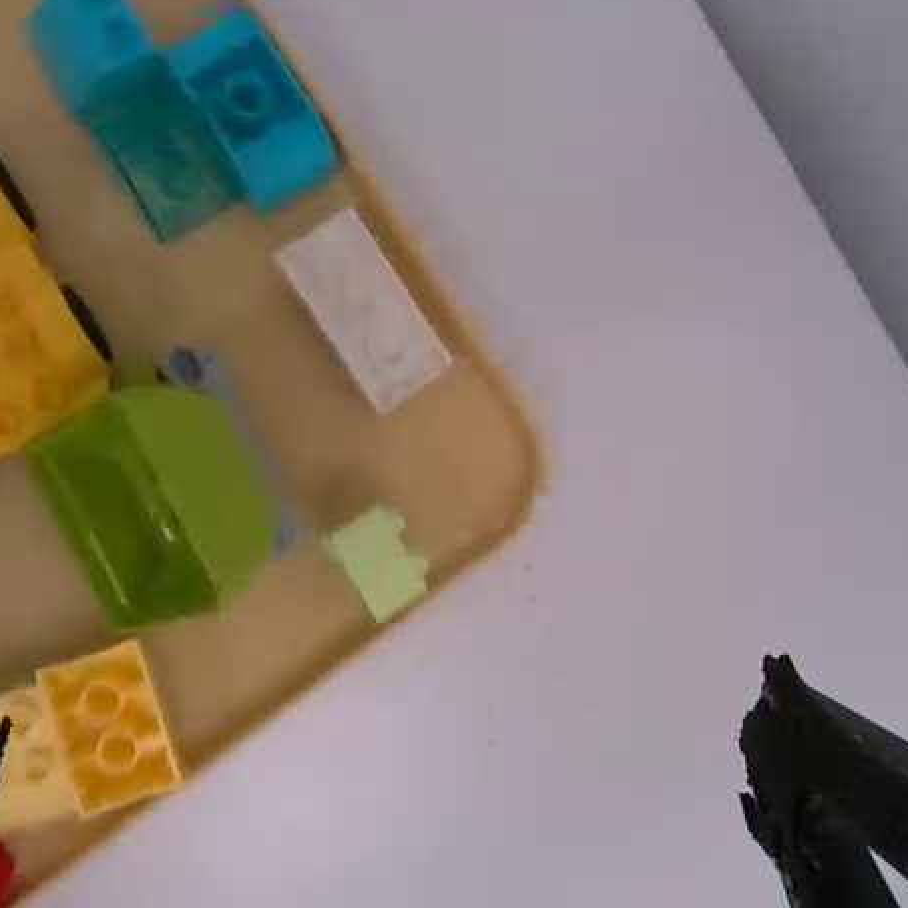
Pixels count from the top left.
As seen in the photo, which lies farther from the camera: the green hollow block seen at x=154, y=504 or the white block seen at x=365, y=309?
The white block is farther.

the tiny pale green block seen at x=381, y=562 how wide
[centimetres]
Probably around 2.2 cm.

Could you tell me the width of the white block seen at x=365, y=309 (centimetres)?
Maybe 3.4 cm.

